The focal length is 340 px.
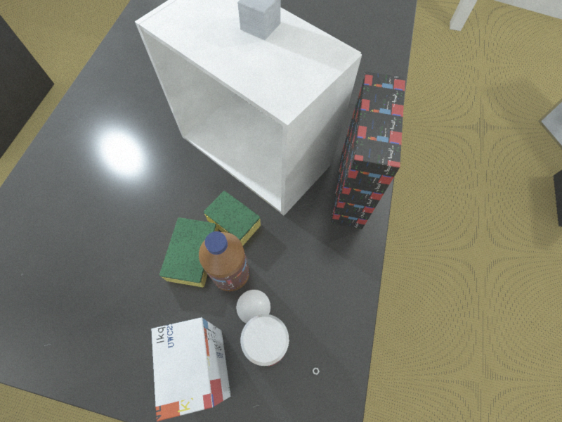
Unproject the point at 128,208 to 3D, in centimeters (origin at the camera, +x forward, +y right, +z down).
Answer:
(66.9, -30.4, -0.5)

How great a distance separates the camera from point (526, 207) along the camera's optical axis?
5.073 ft

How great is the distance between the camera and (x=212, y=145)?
0.72m

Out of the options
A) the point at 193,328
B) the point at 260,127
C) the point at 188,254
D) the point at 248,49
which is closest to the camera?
the point at 193,328

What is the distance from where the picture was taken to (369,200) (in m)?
0.55

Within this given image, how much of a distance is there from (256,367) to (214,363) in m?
0.12

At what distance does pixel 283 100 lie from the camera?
17.11 inches

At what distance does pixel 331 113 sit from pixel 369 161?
0.11m

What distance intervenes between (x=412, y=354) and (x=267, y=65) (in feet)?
4.00

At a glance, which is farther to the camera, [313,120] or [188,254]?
[188,254]

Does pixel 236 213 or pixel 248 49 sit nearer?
pixel 248 49

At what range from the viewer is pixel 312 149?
55.6 centimetres

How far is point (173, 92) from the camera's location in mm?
631

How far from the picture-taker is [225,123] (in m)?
0.75

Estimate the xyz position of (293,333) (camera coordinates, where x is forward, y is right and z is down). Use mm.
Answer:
(573, 21, 209)

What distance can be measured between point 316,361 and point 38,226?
1.906ft

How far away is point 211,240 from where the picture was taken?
1.524ft

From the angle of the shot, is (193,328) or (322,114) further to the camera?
(322,114)

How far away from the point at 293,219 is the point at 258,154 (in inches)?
6.46

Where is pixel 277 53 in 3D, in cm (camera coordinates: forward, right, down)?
(47.1, -0.5, -22.0)

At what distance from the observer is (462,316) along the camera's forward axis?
1.34m

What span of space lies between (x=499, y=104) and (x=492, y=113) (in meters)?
0.08

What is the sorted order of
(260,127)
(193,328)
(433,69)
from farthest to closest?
(433,69)
(260,127)
(193,328)
